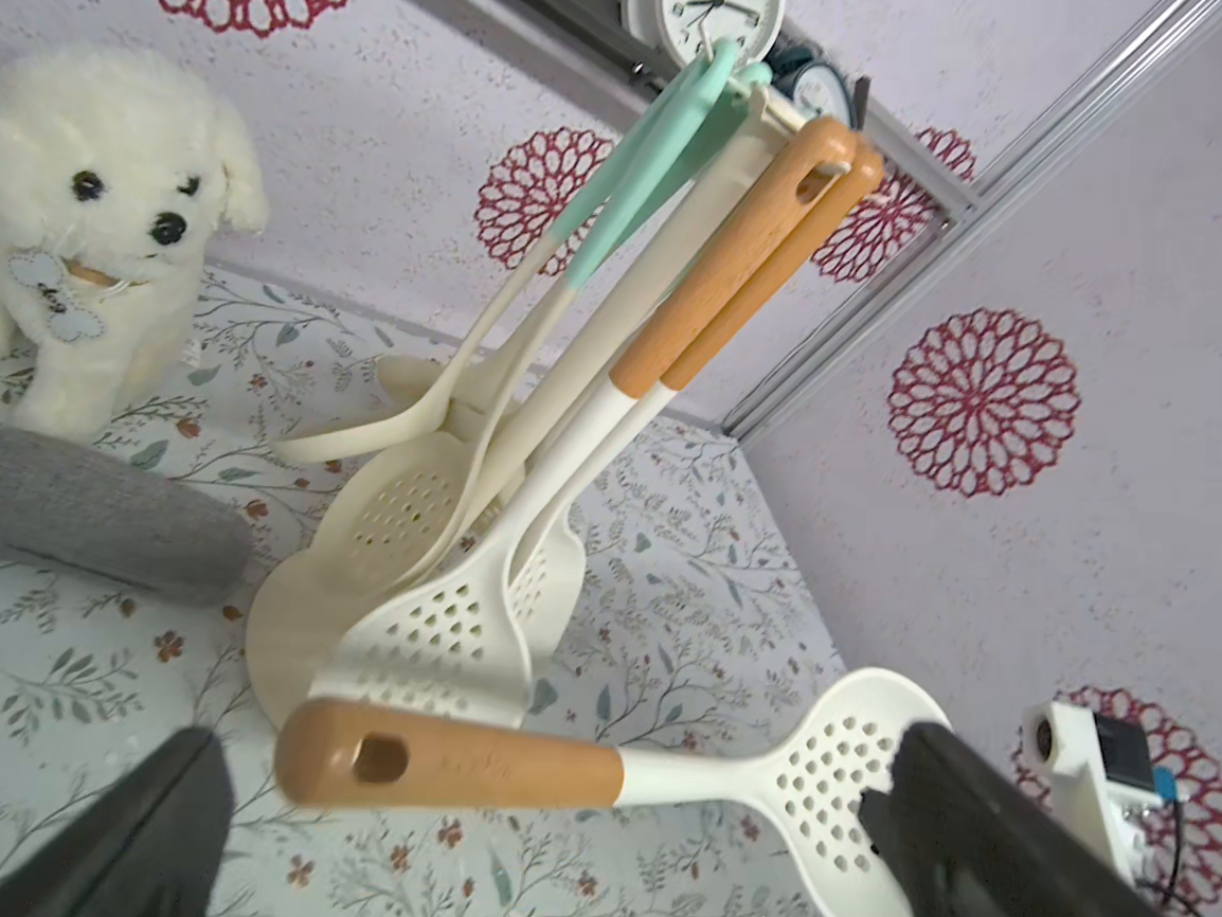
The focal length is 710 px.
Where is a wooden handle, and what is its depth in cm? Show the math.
Position in the image: (794, 183)
Opposite edges: (614, 383), (844, 126)
Size in pixels = sqrt((844 - 614)^2 + (383 - 126)^2) = 345 px
Actual size: about 12.7 cm
Depth = focal length * actual size / size in pixels = 710 * 12.7 / 345 = 26.1 cm
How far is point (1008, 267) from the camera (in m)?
0.84
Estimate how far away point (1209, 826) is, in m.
0.61
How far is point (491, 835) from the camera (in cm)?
43.7
